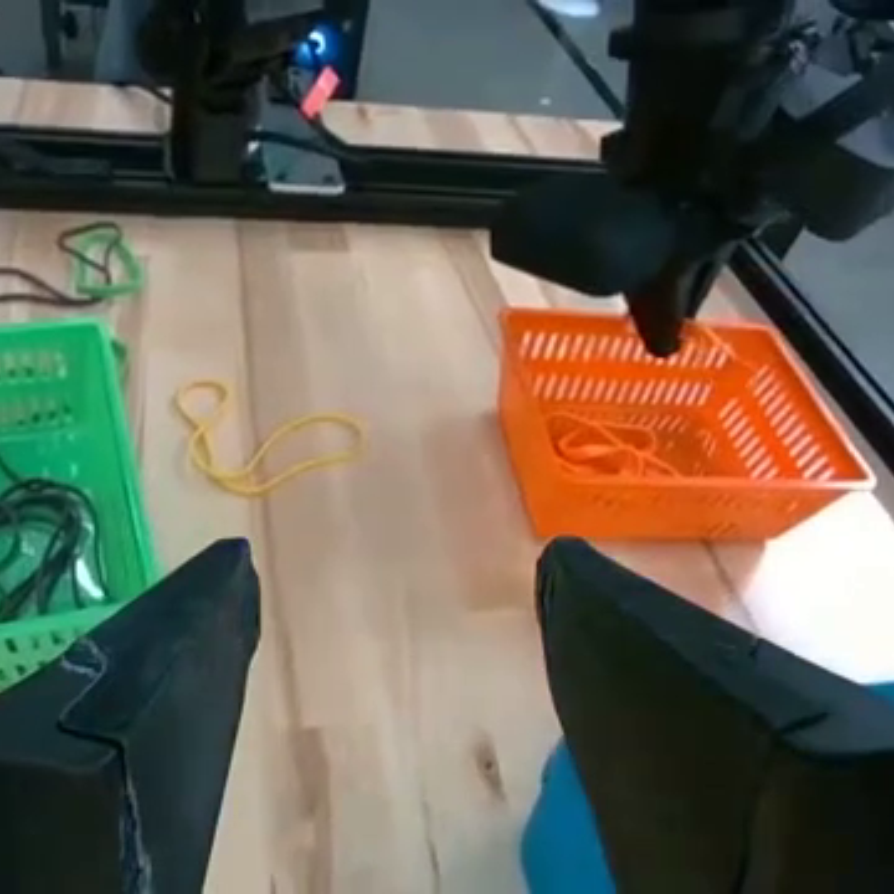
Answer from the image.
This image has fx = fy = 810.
Is the green basket at x=8, y=386 lost if only the left half of the frame is kept?
no
Pushing the green basket at x=8, y=386 rightward: does that bring it nearer the image centre?
yes
